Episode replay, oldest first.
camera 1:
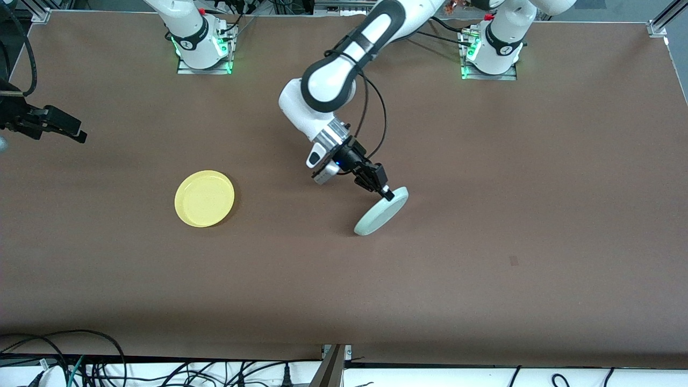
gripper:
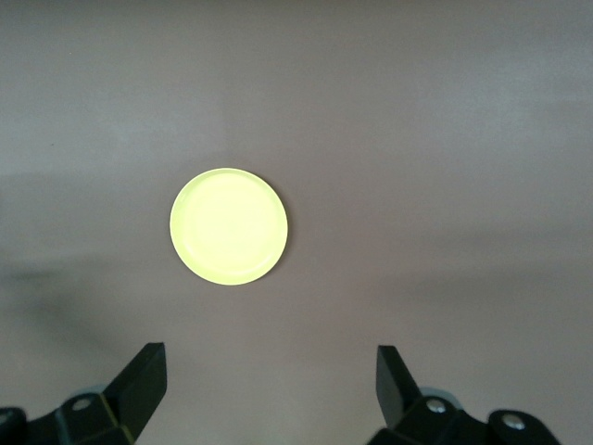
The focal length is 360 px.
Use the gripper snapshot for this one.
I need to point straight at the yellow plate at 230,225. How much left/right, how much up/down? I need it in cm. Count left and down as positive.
(9.3, -1.0)

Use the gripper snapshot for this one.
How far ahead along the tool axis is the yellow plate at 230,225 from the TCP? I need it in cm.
40.6

